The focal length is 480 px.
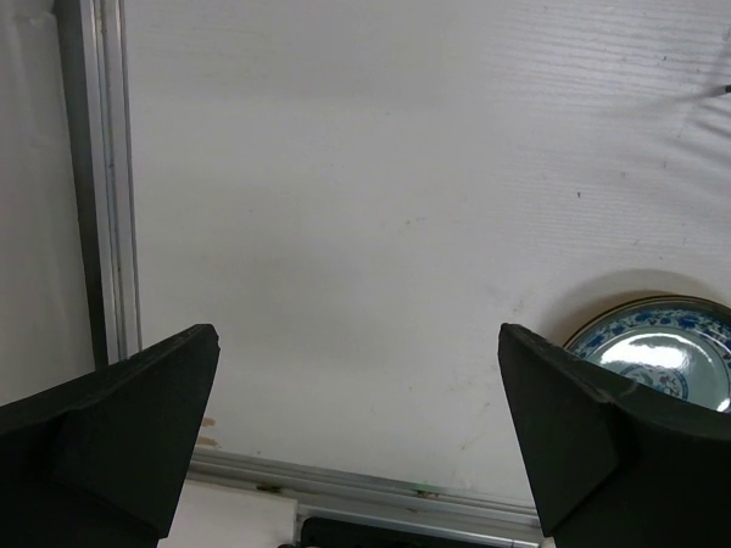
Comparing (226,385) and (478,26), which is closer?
(478,26)

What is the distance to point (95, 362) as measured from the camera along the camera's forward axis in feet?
1.361

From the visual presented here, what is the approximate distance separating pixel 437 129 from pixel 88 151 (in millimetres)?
253

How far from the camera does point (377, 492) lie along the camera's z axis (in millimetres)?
388

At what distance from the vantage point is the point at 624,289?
0.316m

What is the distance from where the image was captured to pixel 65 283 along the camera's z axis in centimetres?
38.6

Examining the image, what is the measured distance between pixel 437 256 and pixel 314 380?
135mm

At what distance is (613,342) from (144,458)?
302 millimetres

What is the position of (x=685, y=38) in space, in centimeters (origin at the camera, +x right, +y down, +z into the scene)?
(18.5, -13.6, 27.2)

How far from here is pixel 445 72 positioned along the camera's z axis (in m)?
0.295

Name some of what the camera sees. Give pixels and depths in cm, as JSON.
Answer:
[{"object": "teal plate", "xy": [668, 354], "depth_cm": 31.8}]

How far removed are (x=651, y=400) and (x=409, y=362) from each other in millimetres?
273

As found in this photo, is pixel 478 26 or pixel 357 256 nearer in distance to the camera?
pixel 478 26

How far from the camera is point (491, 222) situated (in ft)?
1.036

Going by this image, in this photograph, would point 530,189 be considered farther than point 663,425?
Yes

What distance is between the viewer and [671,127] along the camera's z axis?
28.5 centimetres

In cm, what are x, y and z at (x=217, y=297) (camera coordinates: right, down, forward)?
(-11.1, 1.8, 35.8)

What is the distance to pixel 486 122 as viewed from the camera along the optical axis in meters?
0.299
